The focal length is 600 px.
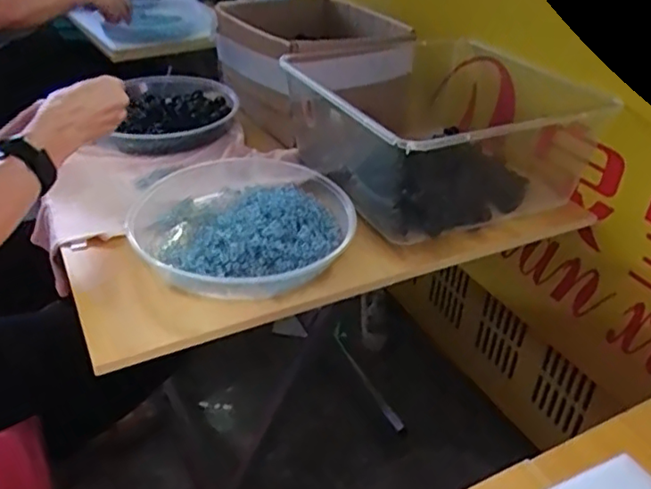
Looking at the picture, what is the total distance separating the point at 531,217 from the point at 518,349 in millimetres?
475

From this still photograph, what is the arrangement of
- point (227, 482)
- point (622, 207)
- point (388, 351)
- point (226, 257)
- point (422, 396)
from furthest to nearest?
point (388, 351), point (422, 396), point (227, 482), point (622, 207), point (226, 257)

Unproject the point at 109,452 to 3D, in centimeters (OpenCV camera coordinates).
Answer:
(-44.8, 43.1, 124.6)

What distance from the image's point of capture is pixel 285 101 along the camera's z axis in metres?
0.95

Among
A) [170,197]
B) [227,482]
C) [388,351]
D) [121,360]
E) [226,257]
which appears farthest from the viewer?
[388,351]

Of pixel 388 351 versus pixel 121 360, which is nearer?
pixel 121 360

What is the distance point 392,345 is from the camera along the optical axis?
1.43 meters

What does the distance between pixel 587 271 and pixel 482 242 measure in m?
0.21

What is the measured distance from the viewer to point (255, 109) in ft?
3.37

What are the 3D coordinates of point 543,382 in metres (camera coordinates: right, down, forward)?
(0.397, 0.251, 1.097)

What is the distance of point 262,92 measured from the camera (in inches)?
39.11

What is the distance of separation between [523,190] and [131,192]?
0.59 m

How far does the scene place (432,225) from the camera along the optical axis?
0.74m

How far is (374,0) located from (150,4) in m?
1.79

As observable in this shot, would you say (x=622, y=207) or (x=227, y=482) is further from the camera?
(x=227, y=482)

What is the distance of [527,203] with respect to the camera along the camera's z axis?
784mm

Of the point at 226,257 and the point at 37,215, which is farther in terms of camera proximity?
the point at 37,215

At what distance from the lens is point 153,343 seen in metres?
0.58

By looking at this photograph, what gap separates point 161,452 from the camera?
1.27m

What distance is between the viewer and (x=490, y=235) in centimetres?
74.1

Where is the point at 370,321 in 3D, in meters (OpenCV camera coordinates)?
(0.117, 0.200, 1.561)

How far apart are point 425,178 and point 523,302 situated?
1.481ft

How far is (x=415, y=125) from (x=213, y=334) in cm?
65.5
